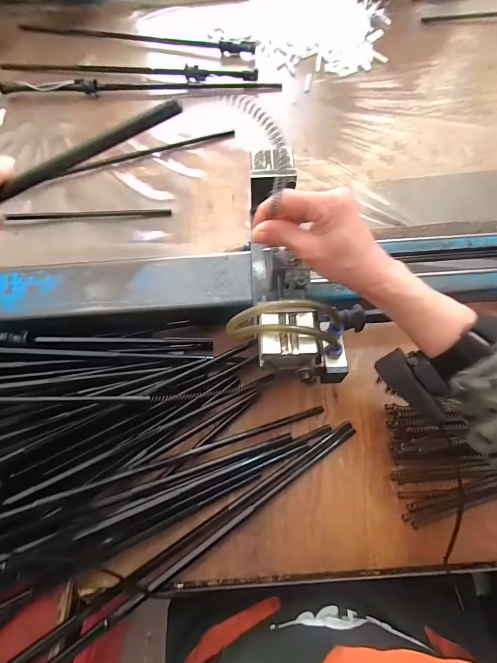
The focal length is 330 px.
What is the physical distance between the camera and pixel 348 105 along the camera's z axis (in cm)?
66.5

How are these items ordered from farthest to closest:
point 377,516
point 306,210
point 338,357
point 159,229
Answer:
point 159,229 → point 377,516 → point 338,357 → point 306,210

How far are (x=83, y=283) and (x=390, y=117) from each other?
643mm

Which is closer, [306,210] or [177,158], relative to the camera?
[306,210]

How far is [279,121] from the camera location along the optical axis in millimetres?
658

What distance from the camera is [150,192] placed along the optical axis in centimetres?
58.5

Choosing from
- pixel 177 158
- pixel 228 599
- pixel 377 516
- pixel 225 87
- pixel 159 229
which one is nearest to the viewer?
pixel 377 516

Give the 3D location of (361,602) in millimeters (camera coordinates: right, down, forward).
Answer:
(129, 310, 378)

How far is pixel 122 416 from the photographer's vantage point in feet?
1.318

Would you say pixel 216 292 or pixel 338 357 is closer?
pixel 338 357

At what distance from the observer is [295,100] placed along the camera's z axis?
676mm

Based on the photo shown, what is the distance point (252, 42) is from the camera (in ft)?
2.349

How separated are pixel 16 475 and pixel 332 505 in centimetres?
35.9

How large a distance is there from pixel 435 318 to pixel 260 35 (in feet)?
2.710

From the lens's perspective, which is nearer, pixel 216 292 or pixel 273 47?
pixel 216 292

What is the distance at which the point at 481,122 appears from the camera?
62.5 centimetres

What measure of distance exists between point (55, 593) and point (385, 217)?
0.673 metres

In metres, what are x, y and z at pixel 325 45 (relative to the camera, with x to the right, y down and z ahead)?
(0.167, -0.621, 0.716)

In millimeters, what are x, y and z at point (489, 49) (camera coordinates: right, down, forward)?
(524, -613, 717)

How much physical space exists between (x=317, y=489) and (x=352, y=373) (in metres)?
0.156

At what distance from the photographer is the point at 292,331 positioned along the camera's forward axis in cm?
30.4

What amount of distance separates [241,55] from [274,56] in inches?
2.90

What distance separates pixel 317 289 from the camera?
0.418 metres
